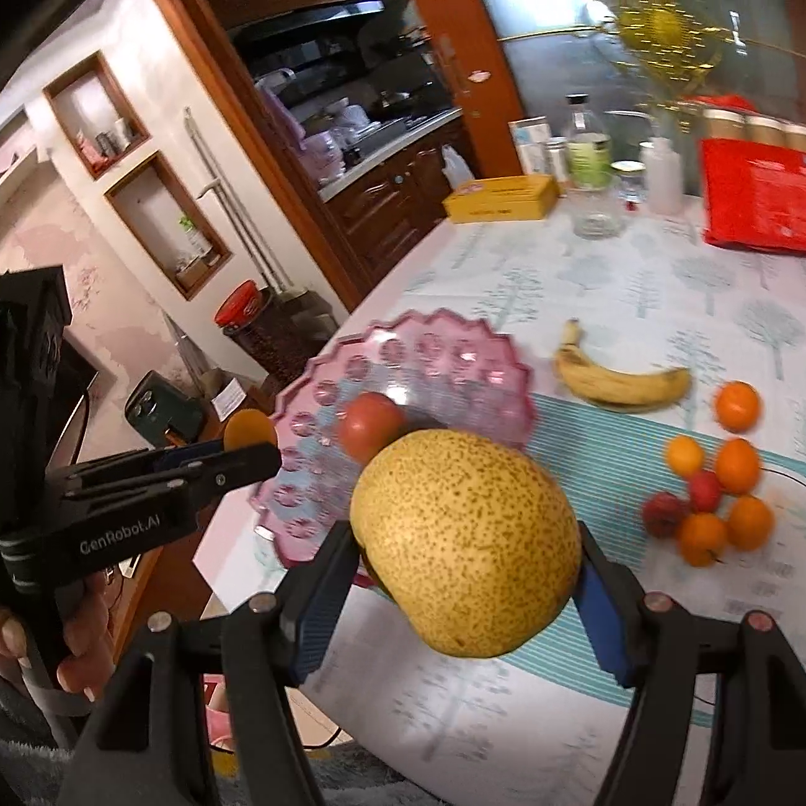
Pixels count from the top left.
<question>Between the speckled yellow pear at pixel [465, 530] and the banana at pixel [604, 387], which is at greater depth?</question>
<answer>The farther one is the banana.</answer>
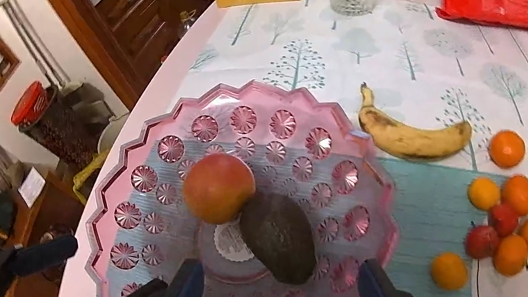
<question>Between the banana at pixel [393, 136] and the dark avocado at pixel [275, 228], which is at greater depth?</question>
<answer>The farther one is the banana.</answer>
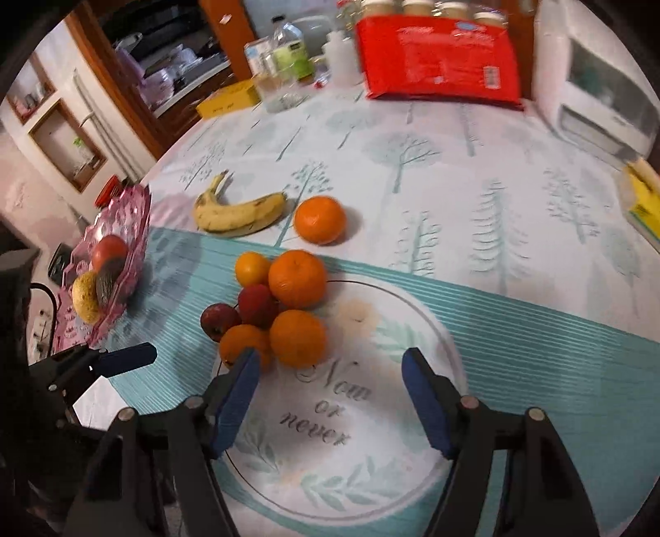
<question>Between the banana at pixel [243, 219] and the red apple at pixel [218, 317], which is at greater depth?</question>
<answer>The farther one is the banana.</answer>
